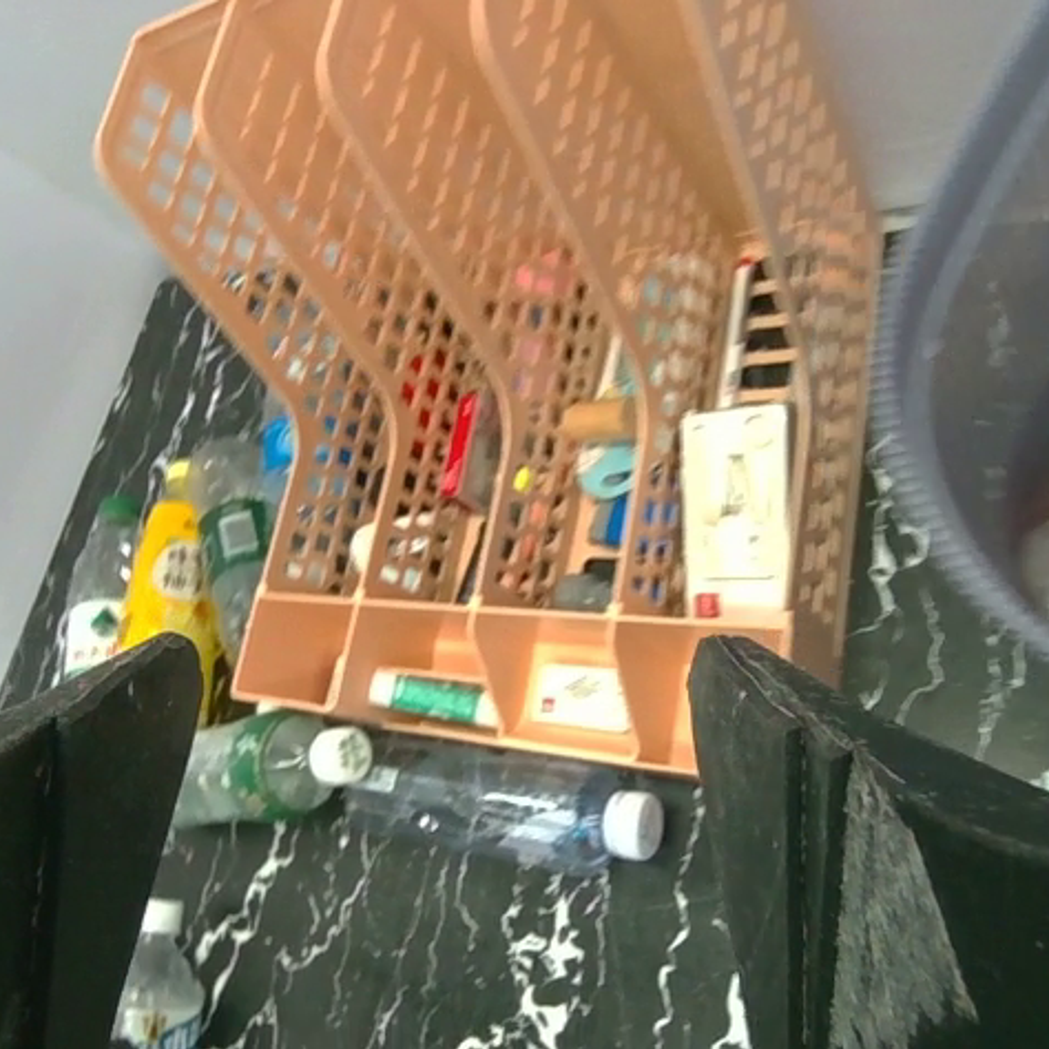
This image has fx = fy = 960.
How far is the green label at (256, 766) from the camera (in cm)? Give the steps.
Physical size ≈ 5.5 cm
Endpoints: (253, 719), (260, 818)
Size in pixels = √((260 - 253)² + (818 - 719)²) = 99 px
Distance from the camera = focal length · physical size / size in pixels = 960 · 5.5 / 99 = 53.3 cm
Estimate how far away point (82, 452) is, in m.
0.93
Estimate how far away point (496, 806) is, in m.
0.49
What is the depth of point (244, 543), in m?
0.66
